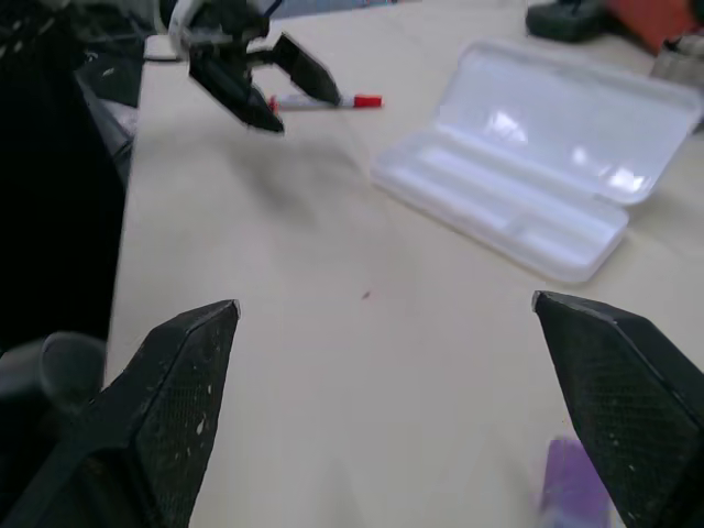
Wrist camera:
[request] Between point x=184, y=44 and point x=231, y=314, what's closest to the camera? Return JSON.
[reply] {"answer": "point x=231, y=314"}
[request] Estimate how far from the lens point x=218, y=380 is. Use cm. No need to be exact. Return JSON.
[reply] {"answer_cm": 9}
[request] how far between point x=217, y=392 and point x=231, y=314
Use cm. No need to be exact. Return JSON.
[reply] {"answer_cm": 2}
